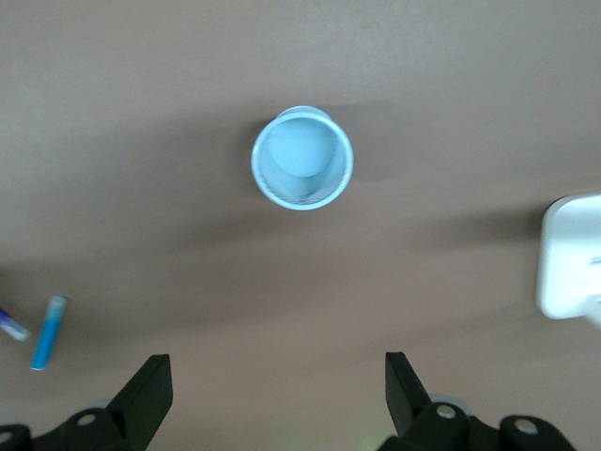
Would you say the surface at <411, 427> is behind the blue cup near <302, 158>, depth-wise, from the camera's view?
no
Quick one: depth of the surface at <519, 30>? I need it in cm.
36.8 cm
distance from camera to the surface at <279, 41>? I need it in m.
0.374 m
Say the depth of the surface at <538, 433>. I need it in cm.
9.1 cm
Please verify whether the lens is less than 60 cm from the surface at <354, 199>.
yes
